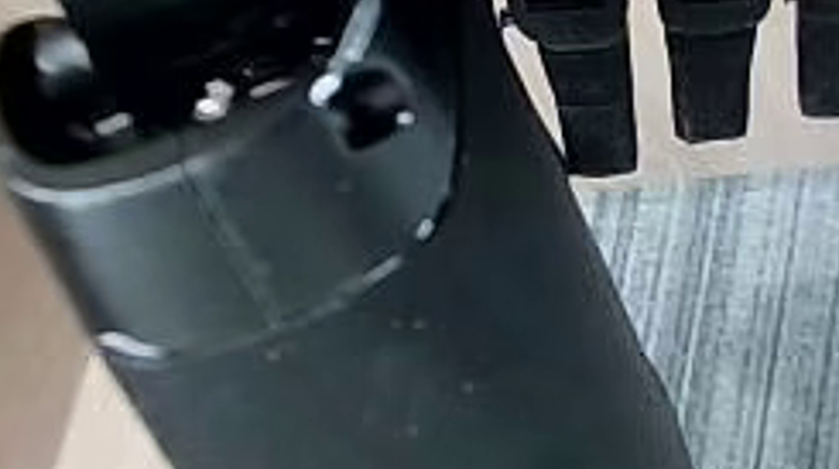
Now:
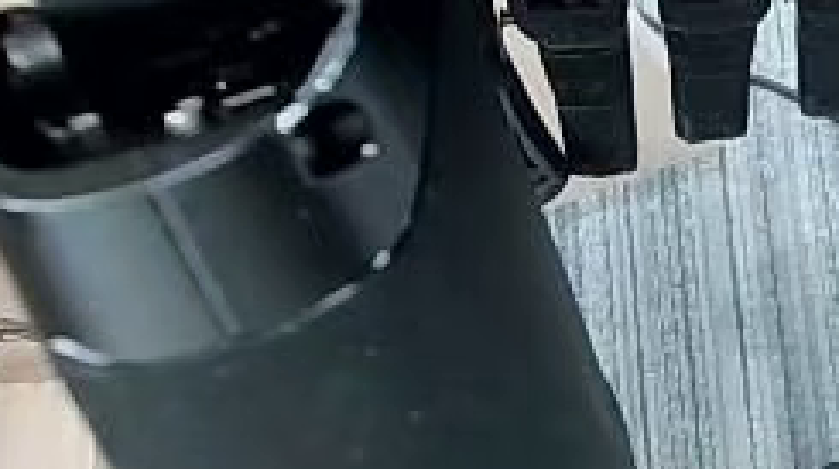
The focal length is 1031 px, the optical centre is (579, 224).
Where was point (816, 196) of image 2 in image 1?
out of view
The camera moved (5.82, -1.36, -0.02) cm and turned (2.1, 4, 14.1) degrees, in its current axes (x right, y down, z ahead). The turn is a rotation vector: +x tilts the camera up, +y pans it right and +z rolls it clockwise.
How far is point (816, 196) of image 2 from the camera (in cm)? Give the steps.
Same point in image 1: out of view, so can't triangulate
Depth by eye ~ 65.3 cm
